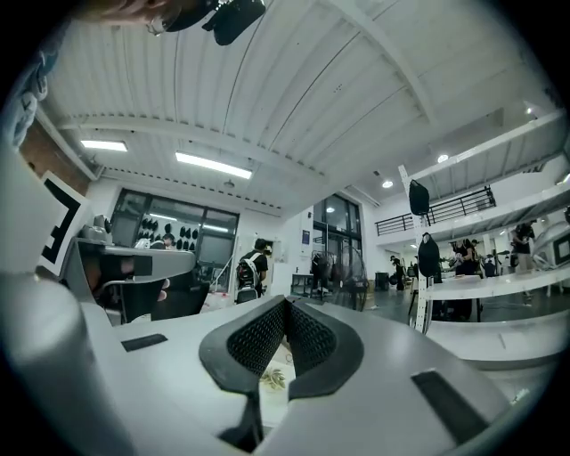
Next, the distance between the surface at x=373, y=145 and the surface at x=214, y=126. Answer in meters. Reply in plain English.
Answer: About 2.27 m.
depth from camera for the surface at x=176, y=229
Answer in meters. Reply in plain English.
Answer: The camera is 2.84 m from the surface at x=176, y=229.
Measure the surface at x=218, y=228 to the surface at x=357, y=146, straight line. Answer in meters. Reply in plain English.
Answer: Roughly 3.53 m in a straight line.
Depth estimate for the surface at x=373, y=145, please. Answer in meters. Reply in plain English.
Answer: I'd estimate 1.58 m.
Not the pixel distance, the real one: how far is the surface at x=219, y=215 from the surface at x=305, y=155? Answer in meters. Reply in plain English.
Answer: Straight line: 2.71 m.
Is the separation between the surface at x=218, y=228 and the camera under 5.2 m?
Answer: Yes.
